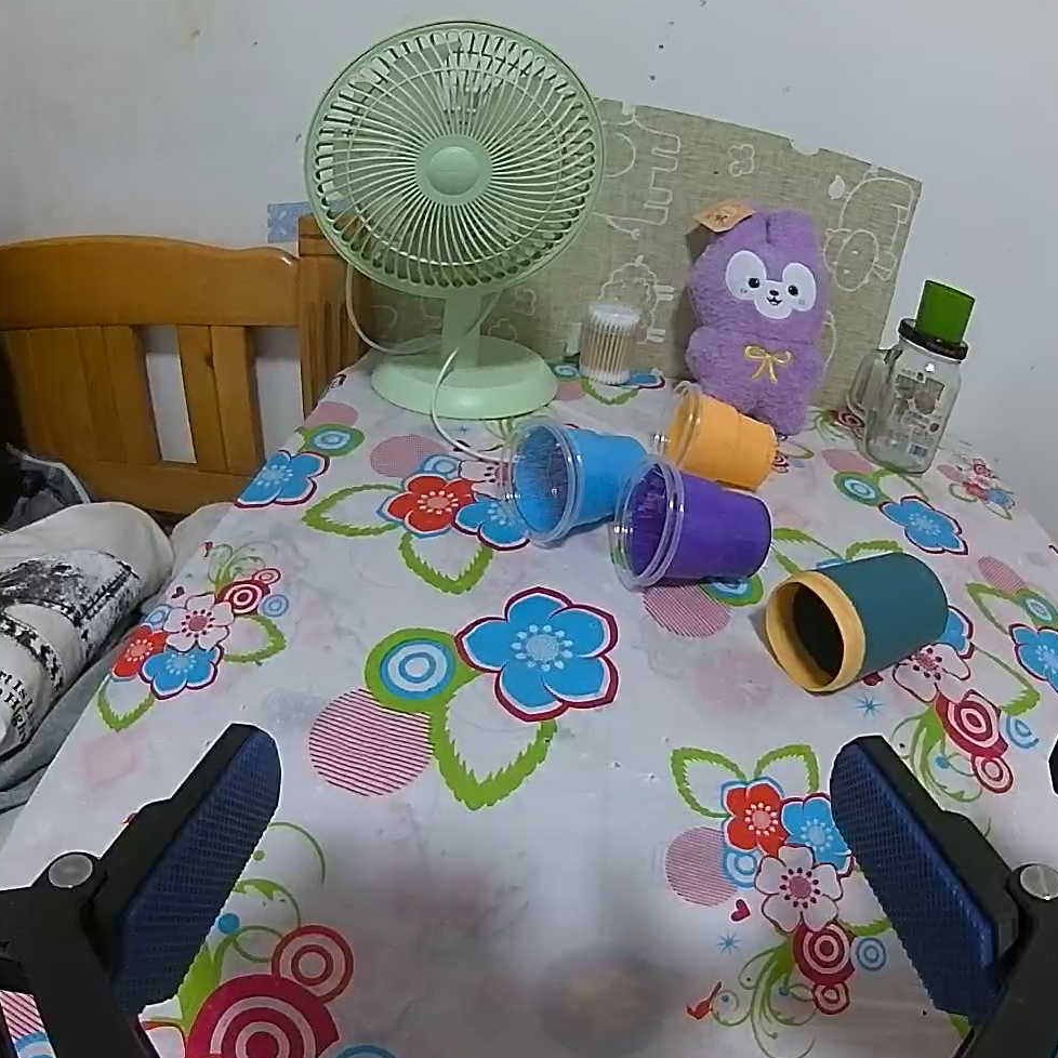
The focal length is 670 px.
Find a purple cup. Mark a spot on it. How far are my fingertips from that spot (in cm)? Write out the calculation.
Where the fingertips would meet: at (548, 712), depth ≈ 13.1 cm
Purple cup: at (679, 524), depth ≈ 35.8 cm
Forward = object depth - fingertip depth = 35.8 - 13.1 = 22.7 cm
Right of the fingertips ≈ 7.1 cm
Down from the fingertips ≈ -4.3 cm
Total distance = sqrt(forward^2 + right^2 + down^2) = sqrt(22.7^2 + 7.1^2 + (-4.3)^2) = 24.2 cm
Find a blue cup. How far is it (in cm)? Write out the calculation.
Position in the image: (565, 475)
Opposite edges: (559, 538), (582, 429)
Size in pixels = sqrt((582 - 559)^2 + (538 - 429)^2) = 111 px
Real size ≈ 6.8 cm
Distance from the camera = focal length * real size / size in pixels = 670 * 6.8 / 111 = 41.0 cm
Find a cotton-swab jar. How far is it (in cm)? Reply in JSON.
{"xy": [612, 323], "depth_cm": 63.2}
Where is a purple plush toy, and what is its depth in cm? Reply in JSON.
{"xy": [757, 290], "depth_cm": 56.8}
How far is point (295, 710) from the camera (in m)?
0.292
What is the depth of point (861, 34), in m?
0.472
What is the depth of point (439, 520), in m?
0.433
